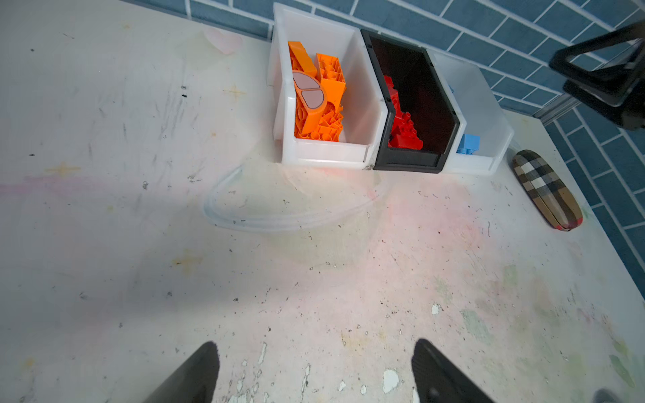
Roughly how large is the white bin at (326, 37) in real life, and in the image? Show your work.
Physical span ≈ 18.9 cm
Edges: (320, 166), (333, 21)
Span in the image = √((333 − 320)² + (166 − 21)²) = 146 px
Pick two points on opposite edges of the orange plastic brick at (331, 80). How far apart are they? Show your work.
Physical span ≈ 7.8 cm
Edges: (323, 54), (339, 106)
Span in the image = √((339 − 323)² + (106 − 54)²) = 54 px
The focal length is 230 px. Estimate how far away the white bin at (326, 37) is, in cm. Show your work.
Depth = focal length × physical span ÷ span in the image = 230 × 18.9 ÷ 146 = 29.8 cm
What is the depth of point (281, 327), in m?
0.216
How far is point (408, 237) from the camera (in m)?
0.308
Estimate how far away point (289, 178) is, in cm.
28.1
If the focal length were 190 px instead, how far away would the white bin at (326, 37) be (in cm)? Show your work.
Depth = focal length × physical span ÷ span in the image = 190 × 18.9 ÷ 146 = 24.6 cm
